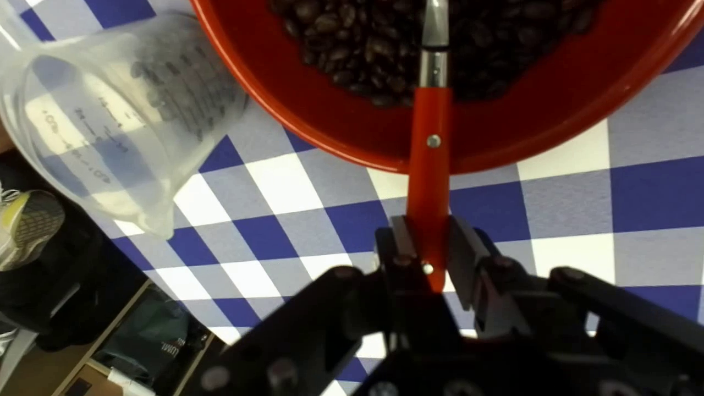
[request] I wonder if the spot at pixel (114, 285) is further away from the camera than the spoon at (432, 139).
[reply] yes
[request] Let me know whether the spot at pixel (269, 371) is farther from the camera than 20cm.
[reply] no
[request] Answer this for the image: the spot at pixel (285, 30) closer to the camera than the spot at pixel (57, 372)?
[reply] yes
[request] What's the depth to the spot at pixel (43, 364)?
[reply] Maybe 142.3cm.
[request] Need the closer of the spot at pixel (145, 315) and the spot at pixel (471, 120) to the camera.
[reply] The nearer one is the spot at pixel (471, 120).
